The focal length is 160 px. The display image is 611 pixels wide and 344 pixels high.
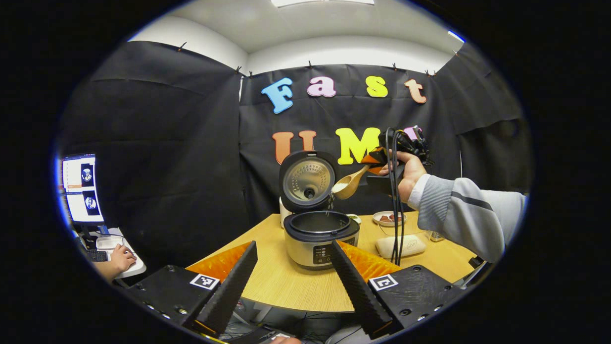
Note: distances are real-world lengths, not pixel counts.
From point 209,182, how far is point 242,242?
0.53 metres

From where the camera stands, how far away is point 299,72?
1.06m

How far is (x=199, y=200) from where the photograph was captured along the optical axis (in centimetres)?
78.5

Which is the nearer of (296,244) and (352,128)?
(296,244)

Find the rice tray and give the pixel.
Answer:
(400,245)

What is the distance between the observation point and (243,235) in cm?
62.3

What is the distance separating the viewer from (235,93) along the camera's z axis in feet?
3.38

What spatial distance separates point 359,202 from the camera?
1039mm

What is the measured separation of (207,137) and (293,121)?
61.0 cm

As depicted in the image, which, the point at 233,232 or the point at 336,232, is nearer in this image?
the point at 336,232

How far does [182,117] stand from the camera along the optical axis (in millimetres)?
662

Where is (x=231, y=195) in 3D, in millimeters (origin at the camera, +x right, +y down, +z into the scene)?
(-518, 186, 1014)

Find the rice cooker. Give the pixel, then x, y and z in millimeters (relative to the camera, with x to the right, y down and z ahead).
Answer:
[321, 236], at (43, 190, 381)

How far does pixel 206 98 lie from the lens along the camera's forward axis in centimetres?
80.3

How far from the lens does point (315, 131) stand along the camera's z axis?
3.529ft

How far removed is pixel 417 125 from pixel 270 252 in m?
1.34

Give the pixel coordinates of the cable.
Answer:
[395,203]

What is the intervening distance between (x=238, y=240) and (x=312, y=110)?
1028 millimetres

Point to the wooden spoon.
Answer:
(348, 185)

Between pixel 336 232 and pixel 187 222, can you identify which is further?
pixel 187 222

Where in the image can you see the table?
(281, 285)

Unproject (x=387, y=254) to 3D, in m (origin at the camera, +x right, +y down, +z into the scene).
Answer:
(0.270, 0.298, 0.396)
